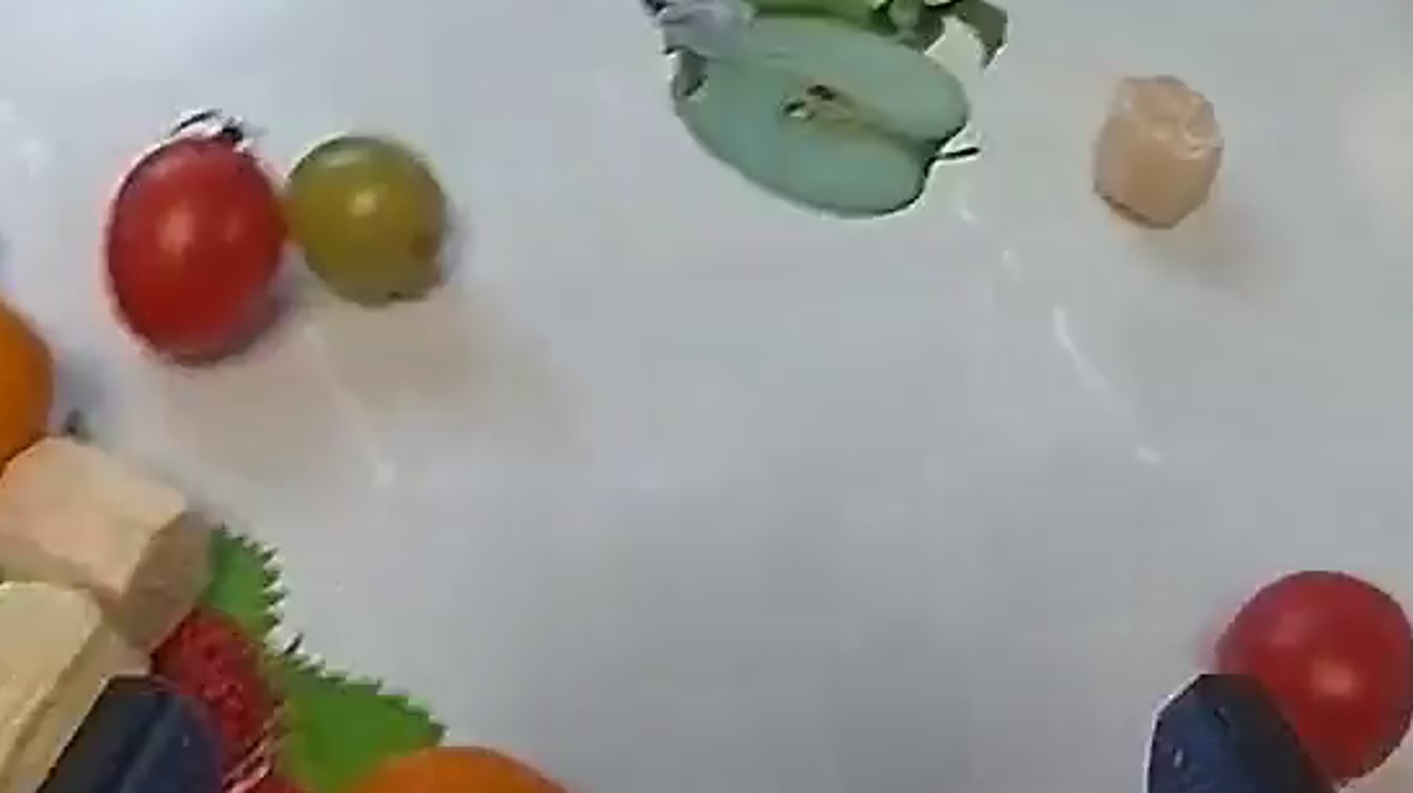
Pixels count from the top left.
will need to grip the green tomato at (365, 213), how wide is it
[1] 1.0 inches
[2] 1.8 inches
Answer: 1
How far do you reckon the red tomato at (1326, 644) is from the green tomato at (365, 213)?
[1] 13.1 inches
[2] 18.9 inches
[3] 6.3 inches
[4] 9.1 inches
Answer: 3
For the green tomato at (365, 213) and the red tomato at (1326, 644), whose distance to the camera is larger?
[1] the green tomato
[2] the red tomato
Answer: 1
